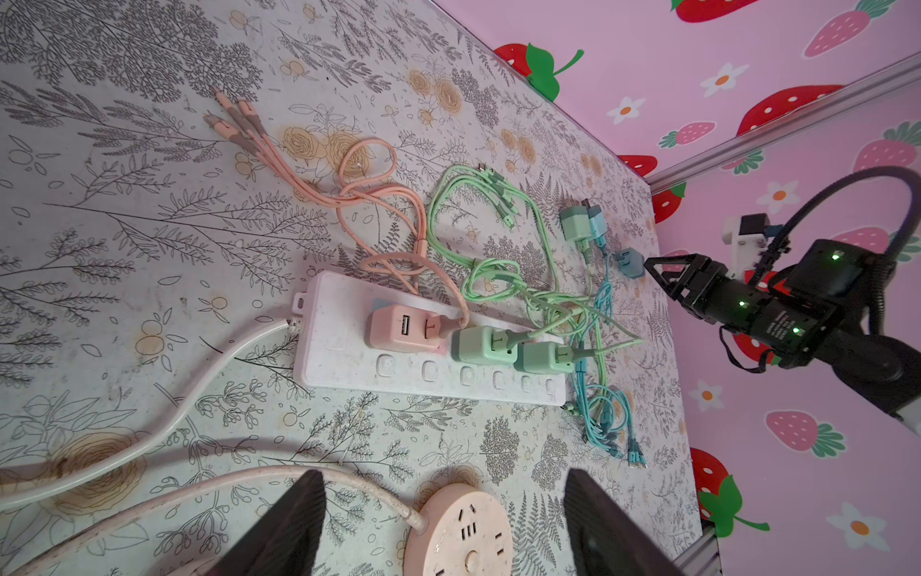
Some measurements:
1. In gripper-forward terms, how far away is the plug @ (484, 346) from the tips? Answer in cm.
16 centimetres.
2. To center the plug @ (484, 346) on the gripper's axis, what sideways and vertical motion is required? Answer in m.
0.03 metres right / 0.06 metres down.
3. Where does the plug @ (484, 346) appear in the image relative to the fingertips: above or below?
Above.
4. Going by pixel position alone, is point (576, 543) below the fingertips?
Yes.
